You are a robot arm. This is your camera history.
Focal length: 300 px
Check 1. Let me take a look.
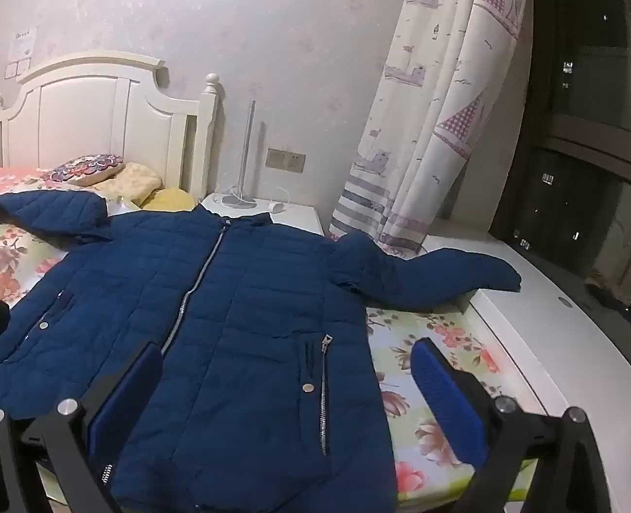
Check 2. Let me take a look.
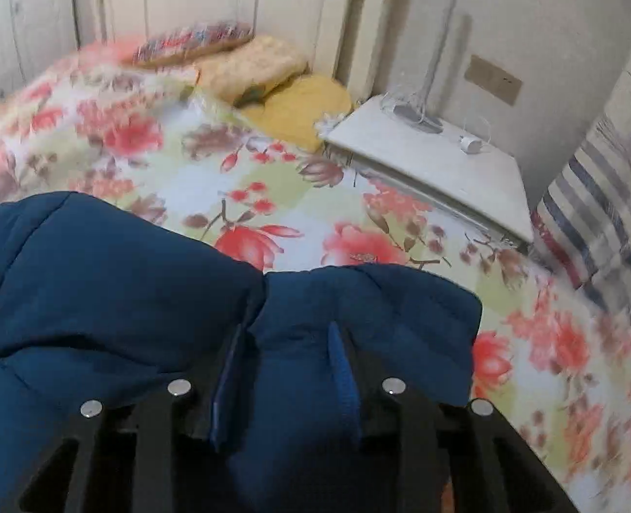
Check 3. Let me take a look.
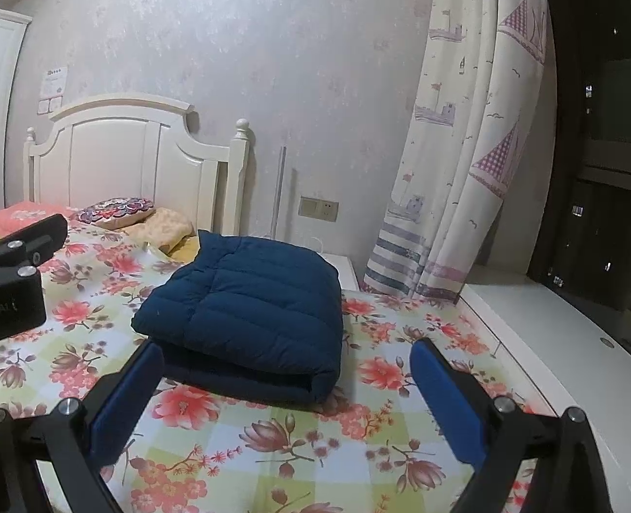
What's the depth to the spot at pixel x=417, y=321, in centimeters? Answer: 60.8 cm
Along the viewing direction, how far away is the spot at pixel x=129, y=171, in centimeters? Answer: 124.5 cm
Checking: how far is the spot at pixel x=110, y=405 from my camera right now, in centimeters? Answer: 6.5 cm
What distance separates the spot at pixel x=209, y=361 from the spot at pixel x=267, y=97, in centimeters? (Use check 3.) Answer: 120.1 cm
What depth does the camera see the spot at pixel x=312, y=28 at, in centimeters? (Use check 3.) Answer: 107.9 cm
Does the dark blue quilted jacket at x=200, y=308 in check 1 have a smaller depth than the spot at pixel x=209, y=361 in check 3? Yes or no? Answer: No
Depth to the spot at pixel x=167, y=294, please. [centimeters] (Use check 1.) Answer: 39.4 cm
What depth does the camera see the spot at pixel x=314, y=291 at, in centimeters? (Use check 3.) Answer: 44.2 cm
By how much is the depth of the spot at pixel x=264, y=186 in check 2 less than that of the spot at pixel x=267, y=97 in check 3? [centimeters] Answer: 92.7 cm
